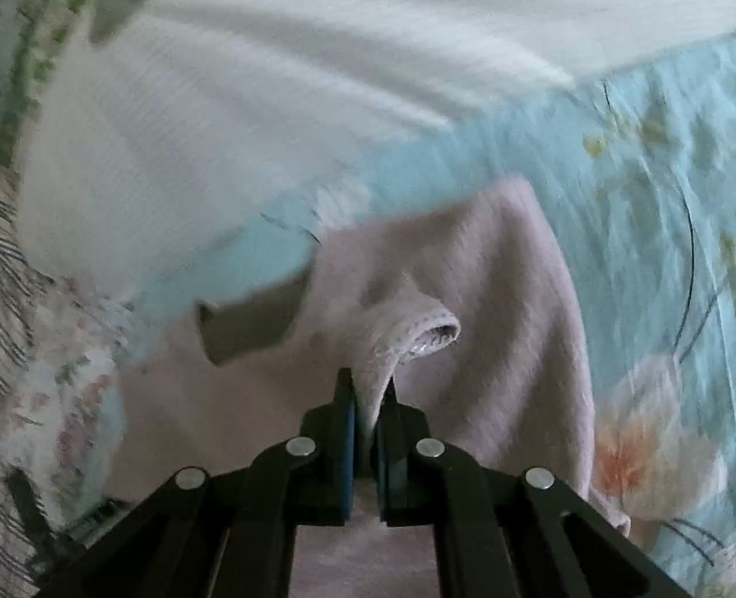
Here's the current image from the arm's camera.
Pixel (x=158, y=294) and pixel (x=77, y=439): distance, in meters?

0.316m

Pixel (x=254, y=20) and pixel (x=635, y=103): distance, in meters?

0.317m

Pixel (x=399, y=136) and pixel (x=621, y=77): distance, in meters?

0.217m

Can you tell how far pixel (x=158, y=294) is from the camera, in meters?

0.484m

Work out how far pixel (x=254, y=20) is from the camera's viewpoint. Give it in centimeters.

22.5cm

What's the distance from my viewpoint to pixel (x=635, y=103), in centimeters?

18.4cm

